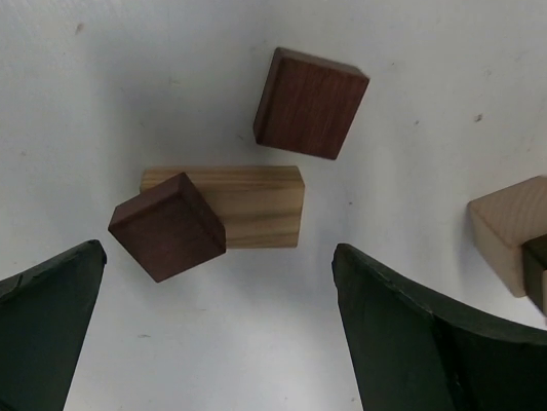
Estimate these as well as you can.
Would you need to add to the dark cube at (168, 225)'s x-coordinate to reach the centre's x?
[A] no
[B] yes
B

Suppose the dark cube at (168, 225) gets nudged to the left in the picture; would it end up more centred?
[A] no
[B] yes
A

